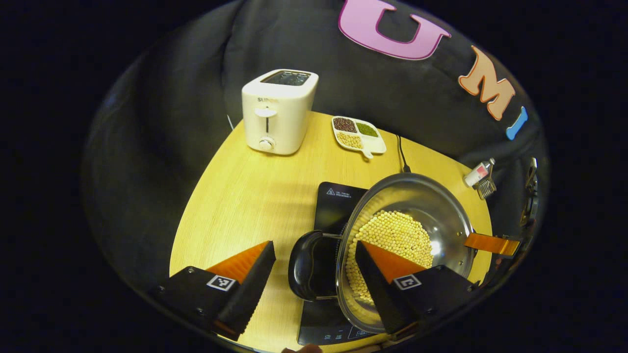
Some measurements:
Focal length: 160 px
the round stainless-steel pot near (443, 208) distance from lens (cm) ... 19.3
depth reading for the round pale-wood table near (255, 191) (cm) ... 25.2
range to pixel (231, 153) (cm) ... 29.2
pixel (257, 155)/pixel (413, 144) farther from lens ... pixel (413, 144)
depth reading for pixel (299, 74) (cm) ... 29.8
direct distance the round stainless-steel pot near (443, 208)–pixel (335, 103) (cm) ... 40.6
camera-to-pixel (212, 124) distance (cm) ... 43.7
